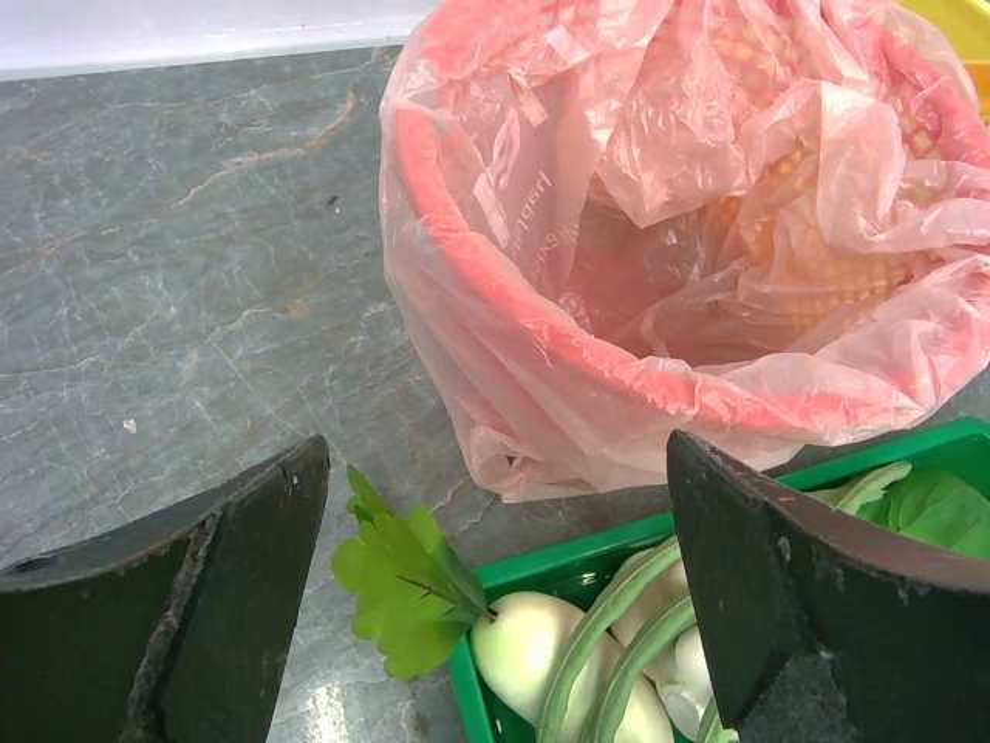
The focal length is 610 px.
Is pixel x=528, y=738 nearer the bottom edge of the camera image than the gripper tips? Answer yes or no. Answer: Yes.
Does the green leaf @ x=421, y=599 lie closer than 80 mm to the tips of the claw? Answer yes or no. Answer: no
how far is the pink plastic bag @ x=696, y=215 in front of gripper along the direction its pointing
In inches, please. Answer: Close to 8.2 in.
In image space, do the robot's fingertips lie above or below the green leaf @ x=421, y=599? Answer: The robot's fingertips appear above the green leaf @ x=421, y=599 in the camera image.
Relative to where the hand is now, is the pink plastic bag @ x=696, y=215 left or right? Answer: Right.
